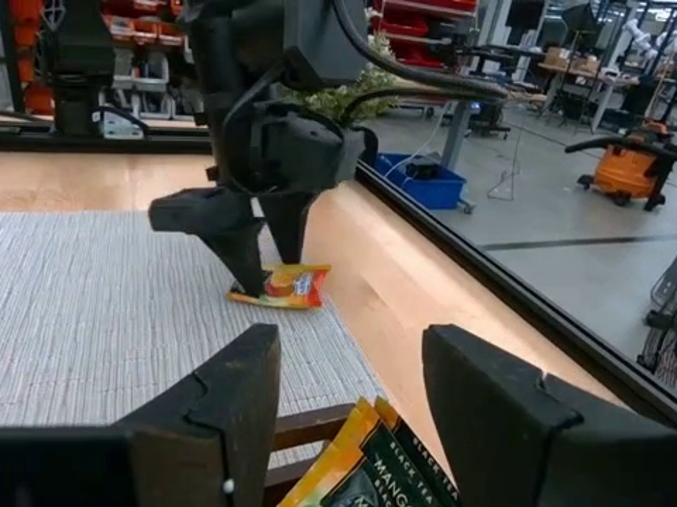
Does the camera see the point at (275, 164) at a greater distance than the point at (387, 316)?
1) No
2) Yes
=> 1
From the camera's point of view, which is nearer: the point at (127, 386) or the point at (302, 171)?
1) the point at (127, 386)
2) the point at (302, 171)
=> 1
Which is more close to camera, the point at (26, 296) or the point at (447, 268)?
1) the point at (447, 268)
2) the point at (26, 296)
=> 2
